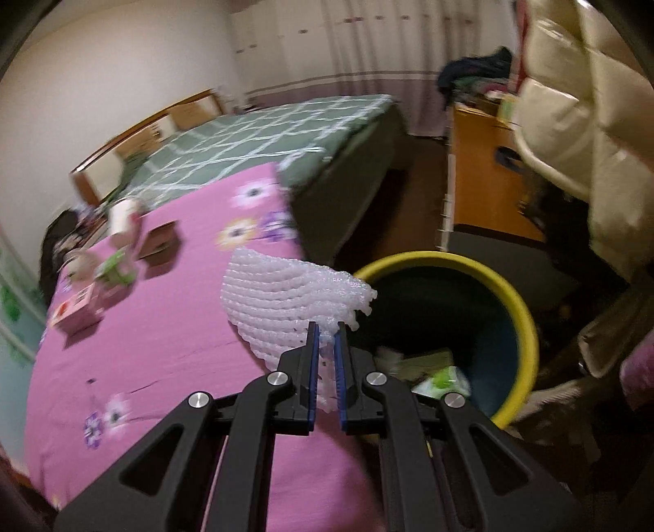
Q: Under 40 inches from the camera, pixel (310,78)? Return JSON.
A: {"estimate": false}
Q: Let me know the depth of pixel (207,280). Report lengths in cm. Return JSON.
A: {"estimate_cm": 26.9}
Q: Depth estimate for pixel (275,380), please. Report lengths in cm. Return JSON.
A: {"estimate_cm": 7.6}
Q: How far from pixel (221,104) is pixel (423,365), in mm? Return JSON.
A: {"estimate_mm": 3335}
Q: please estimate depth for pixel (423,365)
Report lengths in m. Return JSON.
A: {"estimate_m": 0.363}
